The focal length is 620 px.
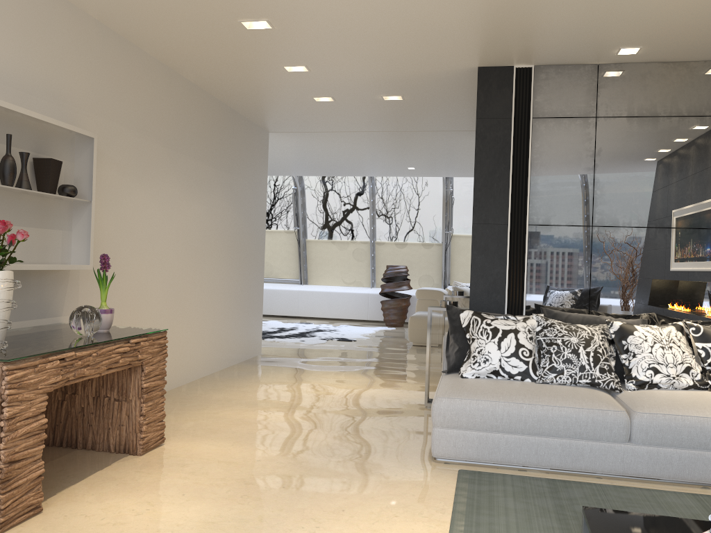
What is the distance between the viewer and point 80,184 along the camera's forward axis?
4.02m

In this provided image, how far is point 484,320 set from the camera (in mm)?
4430

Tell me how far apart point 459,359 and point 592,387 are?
3.02 ft

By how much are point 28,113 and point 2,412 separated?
1.71 m

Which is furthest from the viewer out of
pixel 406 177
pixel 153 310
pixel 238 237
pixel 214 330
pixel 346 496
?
pixel 406 177

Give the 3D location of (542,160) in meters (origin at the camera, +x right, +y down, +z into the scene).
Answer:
(1.53, -0.87, 5.03)

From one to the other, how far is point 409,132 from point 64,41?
448cm

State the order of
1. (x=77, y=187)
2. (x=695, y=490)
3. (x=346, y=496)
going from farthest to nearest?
(x=77, y=187)
(x=695, y=490)
(x=346, y=496)

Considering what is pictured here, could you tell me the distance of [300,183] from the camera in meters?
13.1

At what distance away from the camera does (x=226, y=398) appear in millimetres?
5419

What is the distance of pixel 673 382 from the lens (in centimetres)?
407

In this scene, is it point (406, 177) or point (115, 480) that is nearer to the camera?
point (115, 480)

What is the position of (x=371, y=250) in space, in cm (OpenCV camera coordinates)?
(35, -33, 1310)

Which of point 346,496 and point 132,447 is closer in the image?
point 346,496

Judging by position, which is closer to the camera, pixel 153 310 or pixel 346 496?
pixel 346 496

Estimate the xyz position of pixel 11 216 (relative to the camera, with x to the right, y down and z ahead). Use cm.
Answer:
(-192, -28, 344)

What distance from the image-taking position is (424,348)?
9245mm

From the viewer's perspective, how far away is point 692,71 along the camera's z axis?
189 inches

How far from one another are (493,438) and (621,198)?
236cm

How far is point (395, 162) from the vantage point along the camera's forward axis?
10.0 meters

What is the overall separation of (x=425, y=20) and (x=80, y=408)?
3397 mm

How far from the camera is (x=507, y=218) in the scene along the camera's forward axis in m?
5.08

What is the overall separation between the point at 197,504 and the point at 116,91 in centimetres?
316
